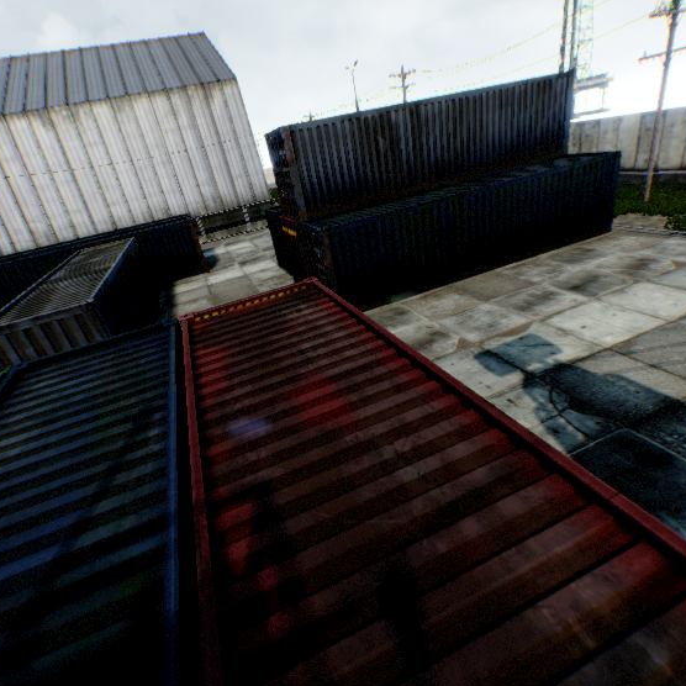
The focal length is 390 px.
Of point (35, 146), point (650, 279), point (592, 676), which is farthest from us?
point (35, 146)

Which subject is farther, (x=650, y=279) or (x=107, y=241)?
(x=107, y=241)

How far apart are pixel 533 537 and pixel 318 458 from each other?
65.0 inches

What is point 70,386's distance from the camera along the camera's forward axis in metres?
5.48

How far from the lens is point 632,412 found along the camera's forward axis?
282 inches

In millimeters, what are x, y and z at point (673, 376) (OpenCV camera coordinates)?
(6469, 681, 7836)

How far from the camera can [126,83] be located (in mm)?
32579

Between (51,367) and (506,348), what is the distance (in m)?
9.46

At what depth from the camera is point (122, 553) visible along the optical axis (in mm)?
2761

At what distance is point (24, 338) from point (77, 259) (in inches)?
380

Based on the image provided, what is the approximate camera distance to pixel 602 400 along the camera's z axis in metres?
7.58

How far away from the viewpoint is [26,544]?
3.00 metres

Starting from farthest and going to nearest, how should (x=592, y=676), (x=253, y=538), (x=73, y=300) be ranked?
1. (x=73, y=300)
2. (x=253, y=538)
3. (x=592, y=676)

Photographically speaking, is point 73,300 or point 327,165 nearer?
point 73,300

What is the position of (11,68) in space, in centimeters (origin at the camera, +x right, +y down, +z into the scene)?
(-2866, -2366, 3438)

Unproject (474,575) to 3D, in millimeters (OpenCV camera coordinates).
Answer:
(743, 1321, 2210)

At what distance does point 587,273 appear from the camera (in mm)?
13128

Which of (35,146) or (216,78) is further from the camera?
(216,78)

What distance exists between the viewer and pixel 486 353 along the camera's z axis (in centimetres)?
982

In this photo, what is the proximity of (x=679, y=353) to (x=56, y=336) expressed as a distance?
13878mm

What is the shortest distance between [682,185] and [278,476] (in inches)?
1078

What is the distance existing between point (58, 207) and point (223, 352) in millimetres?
33948

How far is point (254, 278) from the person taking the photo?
20.2 m
